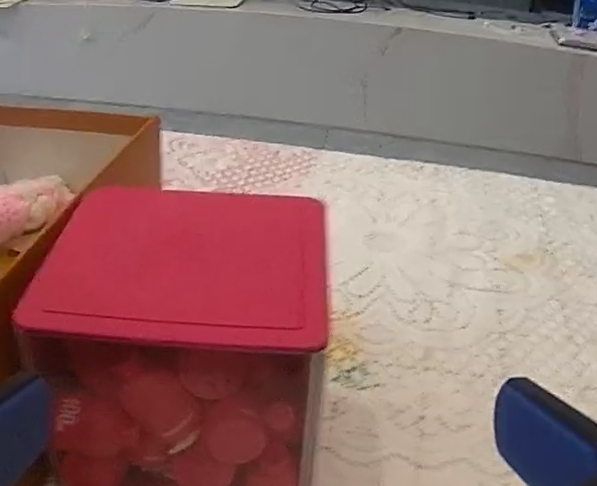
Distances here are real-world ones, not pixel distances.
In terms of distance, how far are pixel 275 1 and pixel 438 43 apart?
49.8 cm

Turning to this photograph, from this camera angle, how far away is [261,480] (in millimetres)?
271

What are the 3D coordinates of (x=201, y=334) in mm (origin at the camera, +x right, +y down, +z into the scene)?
(-33, 31, 232)

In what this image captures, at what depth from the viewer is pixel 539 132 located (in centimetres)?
179.7

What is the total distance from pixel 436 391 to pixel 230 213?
17.7cm

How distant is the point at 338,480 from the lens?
0.34 metres

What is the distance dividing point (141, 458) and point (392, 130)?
1701mm

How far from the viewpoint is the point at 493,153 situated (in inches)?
71.65

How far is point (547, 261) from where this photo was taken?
533 mm

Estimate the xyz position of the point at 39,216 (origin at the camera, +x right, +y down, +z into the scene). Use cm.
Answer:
(-16.3, -1.6, 41.2)

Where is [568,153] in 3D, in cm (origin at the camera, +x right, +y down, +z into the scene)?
(75.2, -24.5, 180.4)

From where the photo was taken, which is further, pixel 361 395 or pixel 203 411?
pixel 361 395

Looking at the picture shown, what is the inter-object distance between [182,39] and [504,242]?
1545 mm

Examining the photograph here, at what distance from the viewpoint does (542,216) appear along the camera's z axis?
23.58 inches

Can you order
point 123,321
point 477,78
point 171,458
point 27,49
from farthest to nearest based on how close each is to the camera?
point 27,49, point 477,78, point 171,458, point 123,321

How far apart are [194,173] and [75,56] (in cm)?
155.8

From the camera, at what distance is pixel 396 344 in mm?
440

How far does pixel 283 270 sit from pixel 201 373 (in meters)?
0.05

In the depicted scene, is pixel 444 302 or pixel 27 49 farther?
pixel 27 49

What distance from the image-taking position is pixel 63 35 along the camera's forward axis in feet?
6.46

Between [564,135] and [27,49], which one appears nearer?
[564,135]

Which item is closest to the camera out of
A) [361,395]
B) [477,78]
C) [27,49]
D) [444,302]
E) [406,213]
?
[361,395]

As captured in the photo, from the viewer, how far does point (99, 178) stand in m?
0.35
